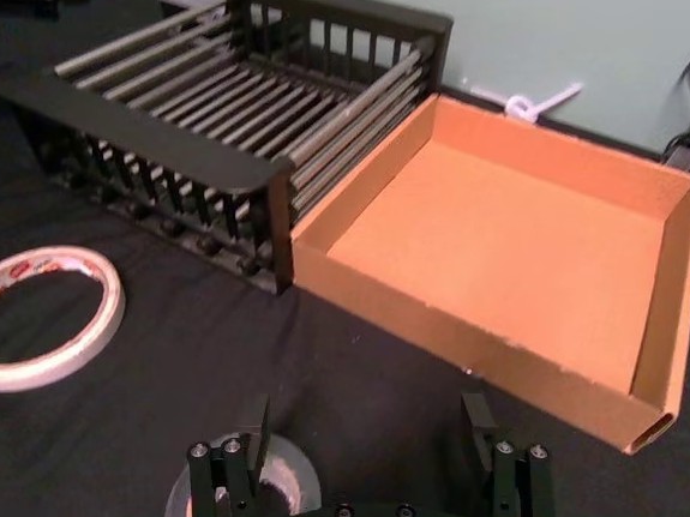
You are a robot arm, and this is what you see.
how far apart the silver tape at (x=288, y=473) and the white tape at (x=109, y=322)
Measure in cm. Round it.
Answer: Around 13 cm.
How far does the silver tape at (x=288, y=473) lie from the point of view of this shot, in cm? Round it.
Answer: Around 20 cm.
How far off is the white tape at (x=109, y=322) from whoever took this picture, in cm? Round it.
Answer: Around 26 cm.
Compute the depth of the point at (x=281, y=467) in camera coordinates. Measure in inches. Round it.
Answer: Around 8 in.
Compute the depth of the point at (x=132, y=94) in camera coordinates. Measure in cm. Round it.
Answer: Around 39 cm.
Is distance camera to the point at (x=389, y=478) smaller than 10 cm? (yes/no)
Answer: No.
